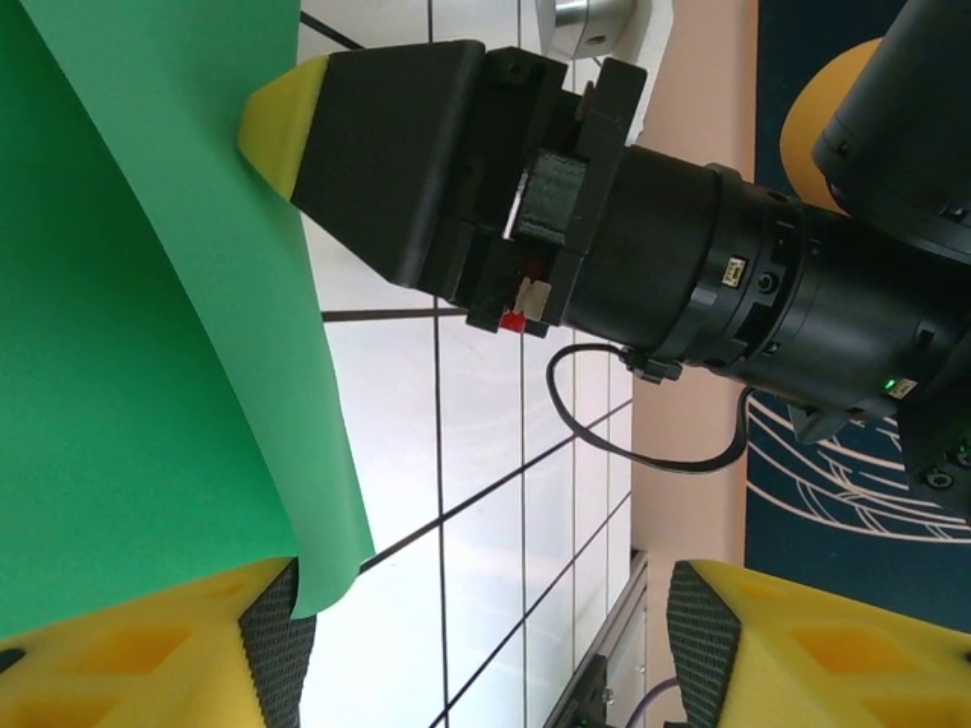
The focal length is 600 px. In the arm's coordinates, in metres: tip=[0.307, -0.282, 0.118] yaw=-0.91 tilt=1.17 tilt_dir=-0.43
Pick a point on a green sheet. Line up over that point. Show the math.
Green sheet: at (173, 440)
Spot straight below the gripper: (76, 507)
Error right in the picture ~ 0.023 m
Error up in the picture ~ 0.014 m
Picture right, in the arm's axes = (cos(yaw), sin(yaw)) = (cos(-0.91), sin(-0.91)) = (0.614, -0.790)
Picture up, in the arm's axes = (-sin(yaw), cos(yaw)) = (0.790, 0.614)
Move = error right * picture right + error up * picture up = 0.023 * (0.614, -0.790) + 0.014 * (0.790, 0.614) = (0.025, -0.010) m
New position = tip + move = (0.307, -0.282) + (0.025, -0.010) = (0.332, -0.292) m
Distance to move = sqrt(0.025**2 + (-0.010)**2) = 0.027 m
Lined up before the move (within 0.02 m)? 0.027 >= 0.02, so no
